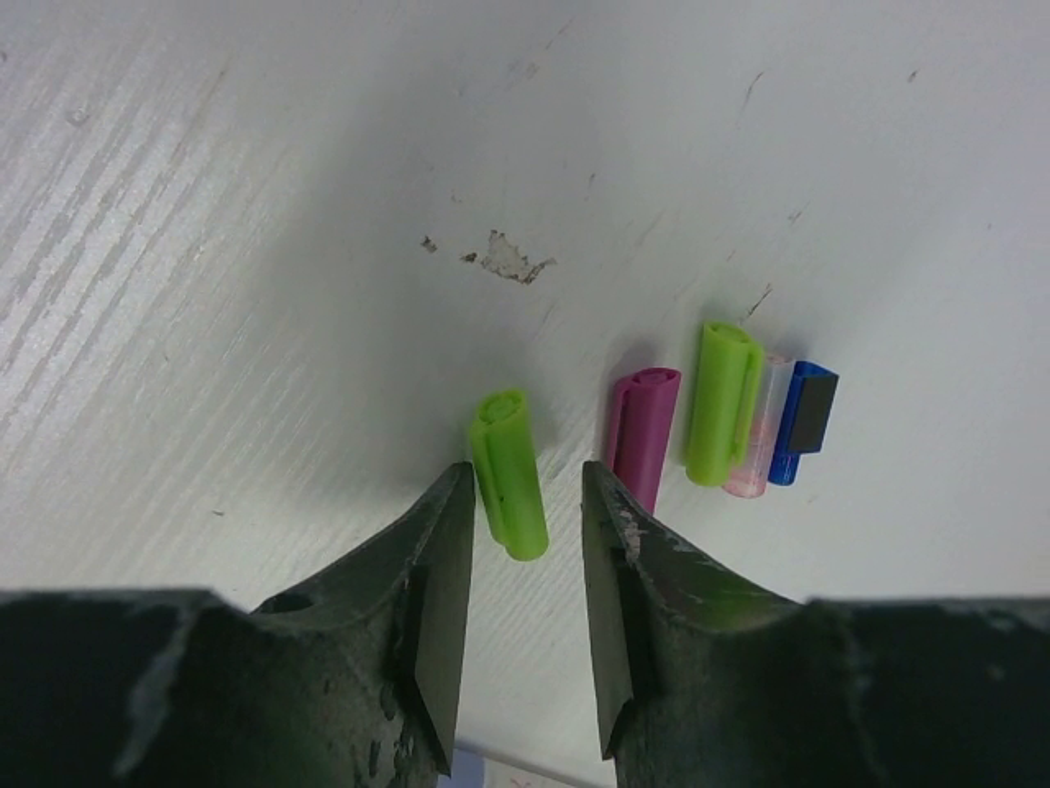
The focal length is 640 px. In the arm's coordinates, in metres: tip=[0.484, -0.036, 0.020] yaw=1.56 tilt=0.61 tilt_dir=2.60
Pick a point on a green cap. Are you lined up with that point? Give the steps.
Green cap: pixel (501, 435)
Spot straight below the gripper: (524, 475)
Gap right in the image ~ -0.007 m
Gap up in the image ~ 0.013 m
Image right, in the arm's axes = (cos(yaw), sin(yaw)) = (cos(1.56), sin(1.56)) = (0.011, 1.000)
Image up, in the arm's axes = (-sin(yaw), cos(yaw)) = (-1.000, 0.011)
Move = gap right * image right + gap up * image up = -0.007 * (0.011, 1.000) + 0.013 * (-1.000, 0.011) = (-0.013, -0.007) m
Target = tip + move = (0.484, -0.036) + (-0.013, -0.007) = (0.471, -0.043) m
Distance to move = sqrt((-0.013)**2 + (-0.007)**2) = 0.015 m
Lined up (within 0.02 m)? 0.015 < 0.02, so yes
